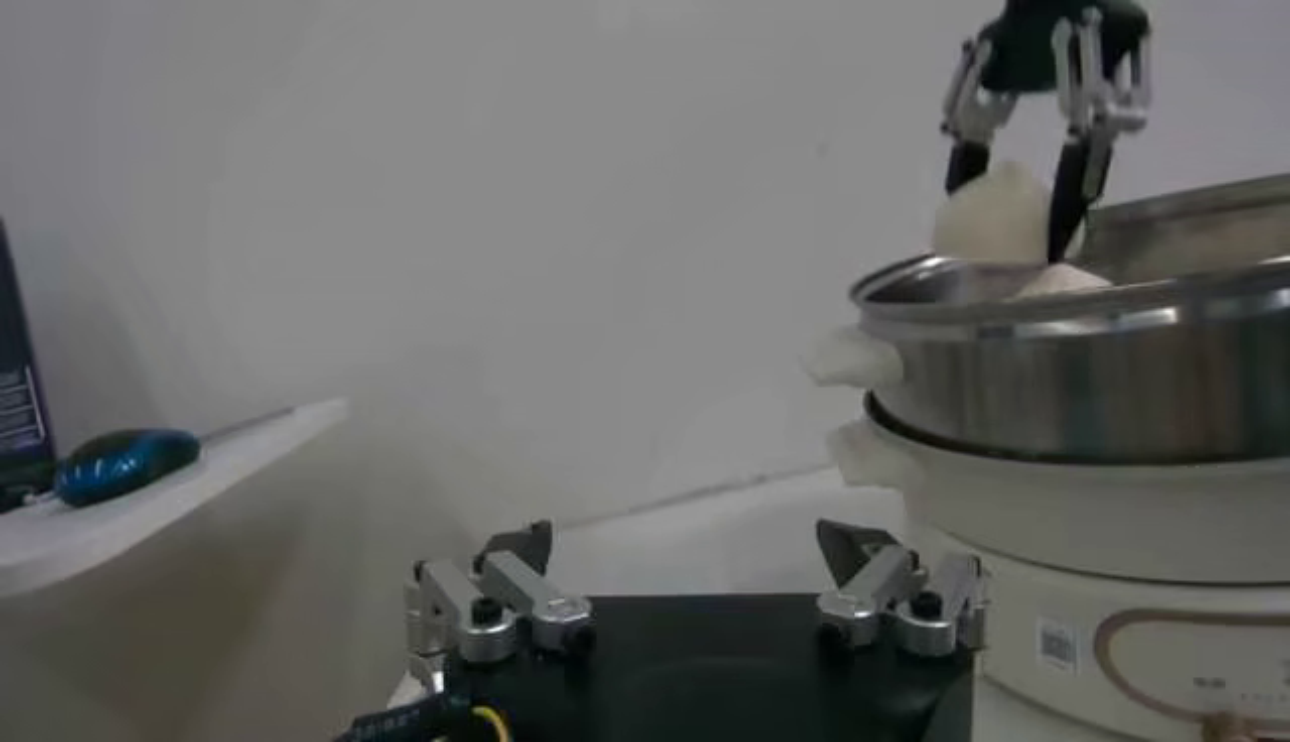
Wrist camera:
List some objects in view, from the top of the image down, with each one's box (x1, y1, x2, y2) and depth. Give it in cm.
1. metal steamer pot: [806, 175, 1290, 464]; 24.3 cm
2. blue computer mouse: [54, 429, 202, 506]; 42.5 cm

